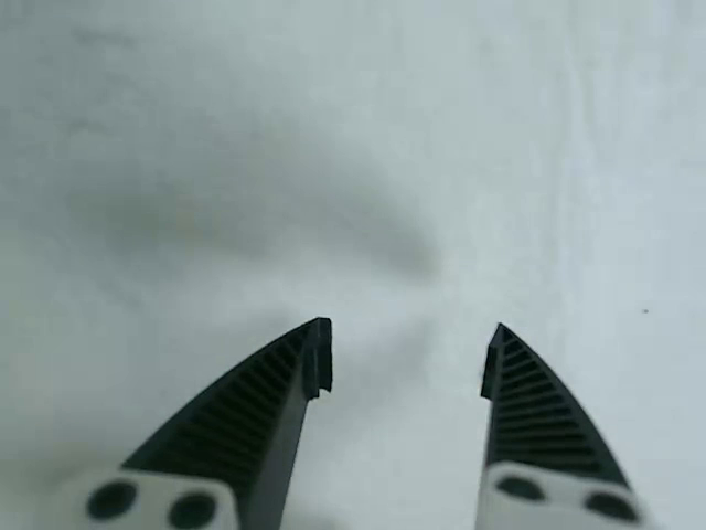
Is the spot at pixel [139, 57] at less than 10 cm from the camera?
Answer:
Nope
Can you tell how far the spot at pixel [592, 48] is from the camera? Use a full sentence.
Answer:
Seen from the camera, the spot at pixel [592, 48] lies at a depth of 11.9 cm.
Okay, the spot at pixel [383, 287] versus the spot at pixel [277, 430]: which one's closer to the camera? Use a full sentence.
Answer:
Of the two, the spot at pixel [383, 287] and the spot at pixel [277, 430], the one nearest the camera is the spot at pixel [277, 430].
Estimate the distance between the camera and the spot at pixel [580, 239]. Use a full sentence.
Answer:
The depth of the spot at pixel [580, 239] is 14.1 cm.
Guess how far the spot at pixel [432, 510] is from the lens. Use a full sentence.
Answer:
From where the picture was taken, the spot at pixel [432, 510] is about 19.3 cm away.
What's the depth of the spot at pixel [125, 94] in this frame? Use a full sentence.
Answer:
Looking through the camera, the spot at pixel [125, 94] is about 12.8 cm away.
